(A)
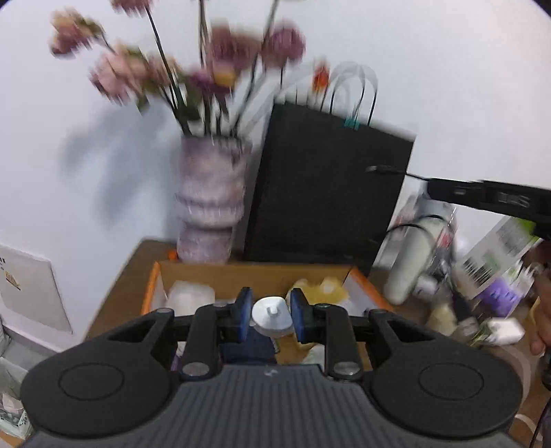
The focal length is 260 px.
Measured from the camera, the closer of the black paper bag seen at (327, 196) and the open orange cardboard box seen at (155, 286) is the open orange cardboard box.
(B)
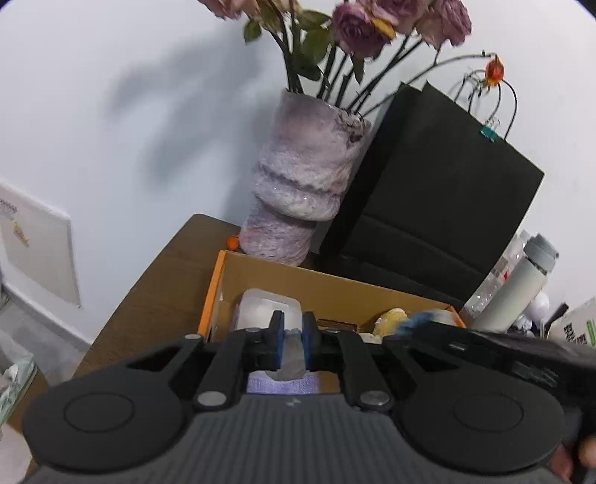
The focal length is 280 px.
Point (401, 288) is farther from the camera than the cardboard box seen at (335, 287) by 90 mm.
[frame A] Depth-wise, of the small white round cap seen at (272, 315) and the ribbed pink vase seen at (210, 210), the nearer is the small white round cap.
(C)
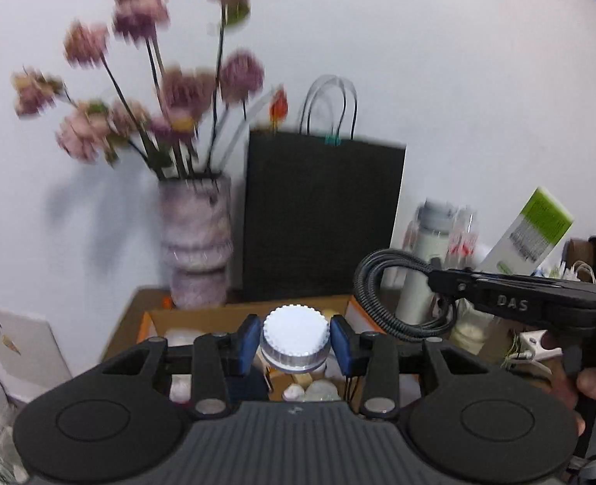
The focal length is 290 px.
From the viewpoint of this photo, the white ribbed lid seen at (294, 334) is 128 mm away.
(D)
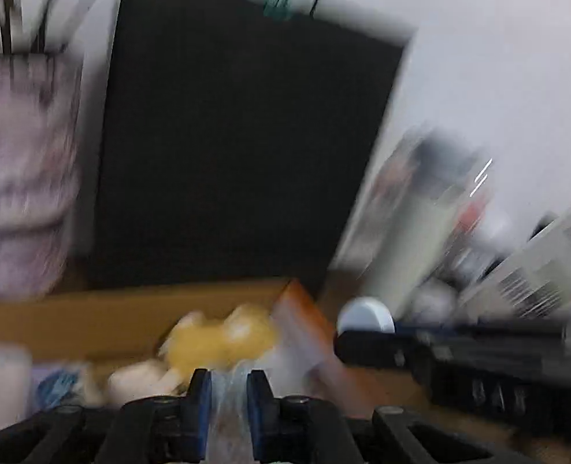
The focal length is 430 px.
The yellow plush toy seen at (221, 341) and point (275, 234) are 135 mm apart.
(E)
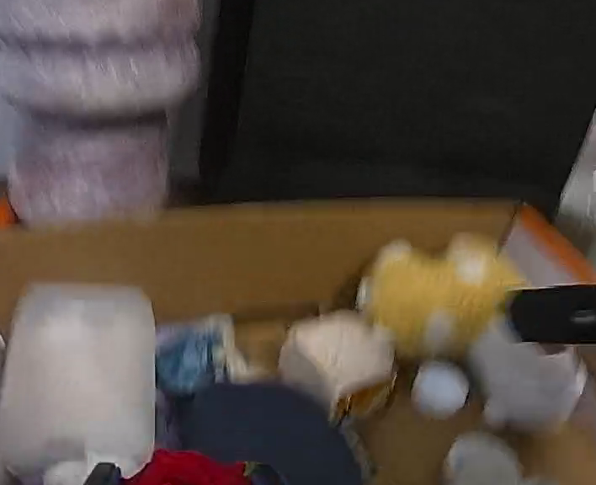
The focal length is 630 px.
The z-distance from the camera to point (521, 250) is 380 mm.
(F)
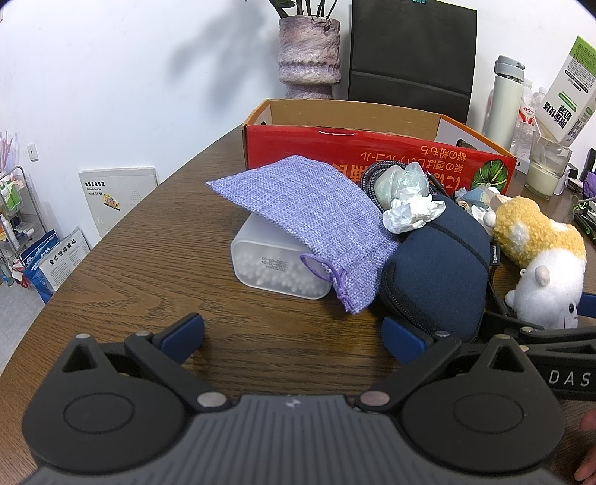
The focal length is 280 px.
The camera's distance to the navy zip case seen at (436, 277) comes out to 142 mm.
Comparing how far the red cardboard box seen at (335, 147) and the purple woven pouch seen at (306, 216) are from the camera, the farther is the red cardboard box.
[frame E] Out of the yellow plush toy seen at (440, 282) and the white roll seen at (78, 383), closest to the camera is the white roll.
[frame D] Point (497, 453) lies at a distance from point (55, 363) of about 346 mm.
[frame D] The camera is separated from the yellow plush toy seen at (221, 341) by 342 mm.
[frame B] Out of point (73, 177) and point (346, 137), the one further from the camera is point (73, 177).
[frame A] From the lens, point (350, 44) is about 408 mm away.
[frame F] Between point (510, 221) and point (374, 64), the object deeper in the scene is point (374, 64).
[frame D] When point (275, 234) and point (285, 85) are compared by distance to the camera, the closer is point (285, 85).
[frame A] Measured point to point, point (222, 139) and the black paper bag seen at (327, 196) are 199 mm apart.
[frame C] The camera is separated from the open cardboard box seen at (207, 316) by 397 mm.
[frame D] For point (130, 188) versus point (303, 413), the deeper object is point (130, 188).
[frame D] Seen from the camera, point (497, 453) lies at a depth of 70 mm.
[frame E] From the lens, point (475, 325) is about 323 mm away.
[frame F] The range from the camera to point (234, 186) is 182 mm.
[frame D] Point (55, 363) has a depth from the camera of 314 mm.
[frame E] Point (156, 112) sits 368 mm from the camera.
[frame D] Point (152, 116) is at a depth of 337 mm.
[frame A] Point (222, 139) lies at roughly 366 mm from the camera.
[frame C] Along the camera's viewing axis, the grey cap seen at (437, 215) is 445 mm out.
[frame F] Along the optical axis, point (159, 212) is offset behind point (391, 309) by 118 mm.
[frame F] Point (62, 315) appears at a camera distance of 147 mm.
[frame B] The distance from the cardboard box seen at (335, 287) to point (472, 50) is 453 mm.
